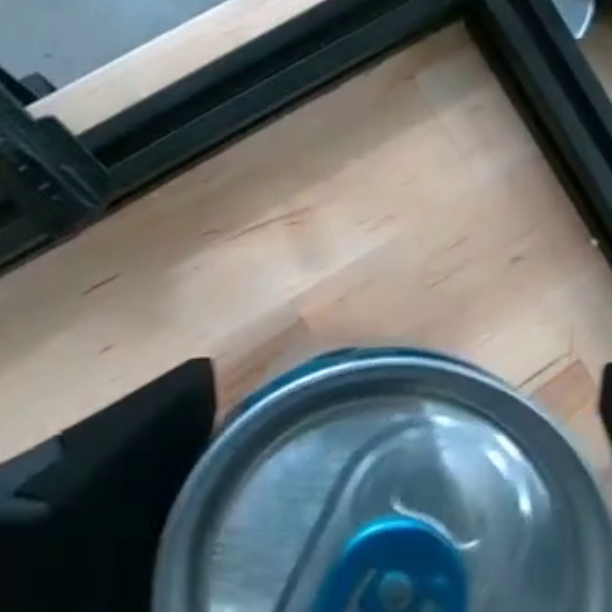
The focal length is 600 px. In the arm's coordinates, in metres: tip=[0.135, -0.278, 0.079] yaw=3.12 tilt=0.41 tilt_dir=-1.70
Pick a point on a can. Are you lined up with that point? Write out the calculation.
Can: pixel (390, 493)
Going straight down, the gripper lands at: (425, 382)
Error right in the picture ≈ -0.010 m
Error up in the picture ≈ -0.007 m
Picture right, in the arm's axes = (cos(yaw), sin(yaw)) = (cos(3.12), sin(3.12)) = (-1.000, 0.022)
Picture up, in the arm's axes = (-sin(yaw), cos(yaw)) = (-0.022, -1.000)
Move = error right × picture right + error up × picture up = -0.010 × (-1.000, 0.022) + (-0.007) × (-0.022, -1.000) = (0.010, 0.007) m
Goal = tip + move = (0.135, -0.278) + (0.010, 0.007) = (0.145, -0.271) m
Length of the move = √(0.010² + 0.007²) = 0.012 m
Lined up (within 0.02 m)? 0.012 < 0.02, so yes
